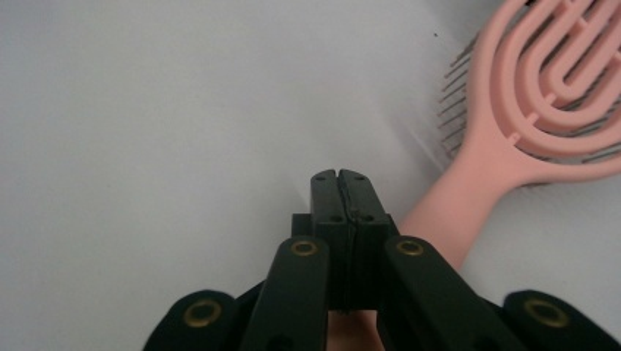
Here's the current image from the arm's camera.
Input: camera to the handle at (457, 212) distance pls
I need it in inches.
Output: 3.7
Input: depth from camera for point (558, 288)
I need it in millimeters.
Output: 121
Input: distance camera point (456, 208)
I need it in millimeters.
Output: 95
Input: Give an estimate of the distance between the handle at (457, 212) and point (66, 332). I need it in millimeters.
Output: 132
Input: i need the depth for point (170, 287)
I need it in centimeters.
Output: 11.2
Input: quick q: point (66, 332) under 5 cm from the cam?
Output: No
